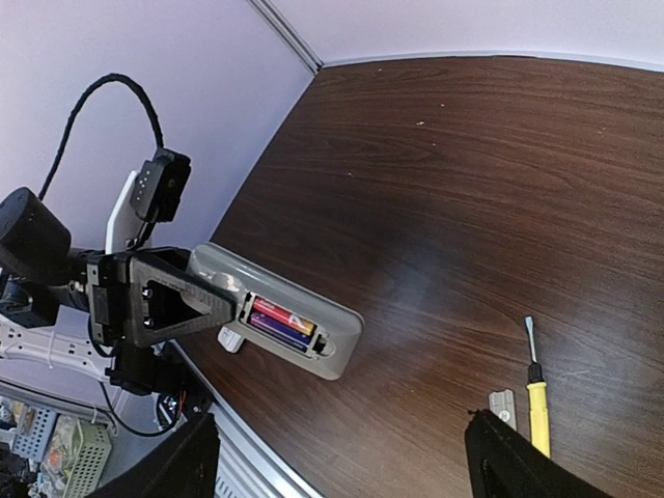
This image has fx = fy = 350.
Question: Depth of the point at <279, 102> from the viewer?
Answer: 809 mm.

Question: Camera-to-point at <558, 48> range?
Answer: 429 mm.

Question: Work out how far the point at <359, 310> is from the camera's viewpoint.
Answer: 439 mm.

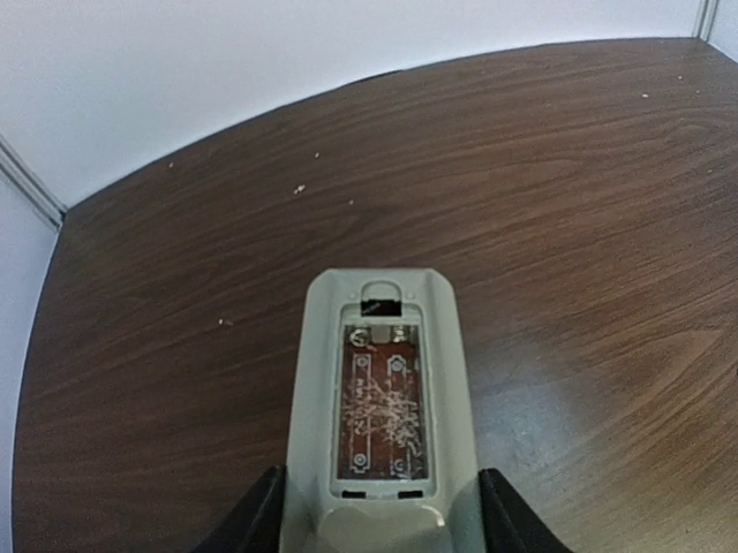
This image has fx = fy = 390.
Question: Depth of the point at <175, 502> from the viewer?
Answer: 209 mm.

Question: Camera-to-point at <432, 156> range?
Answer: 338 mm.

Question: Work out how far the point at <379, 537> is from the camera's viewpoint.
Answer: 71 mm.

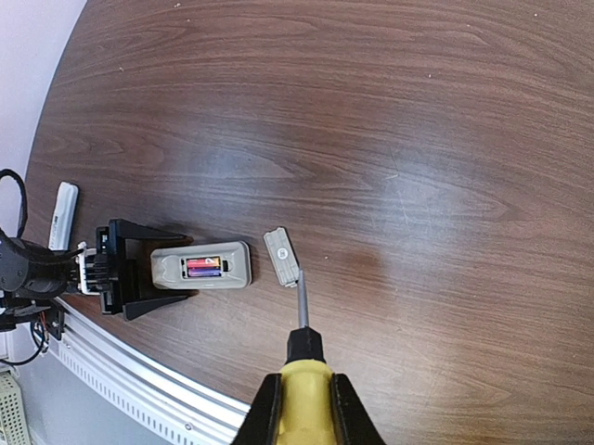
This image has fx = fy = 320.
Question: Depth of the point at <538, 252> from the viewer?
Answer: 252 mm.

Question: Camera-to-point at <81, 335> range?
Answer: 412 mm.

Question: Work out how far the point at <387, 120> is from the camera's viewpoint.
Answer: 304 mm.

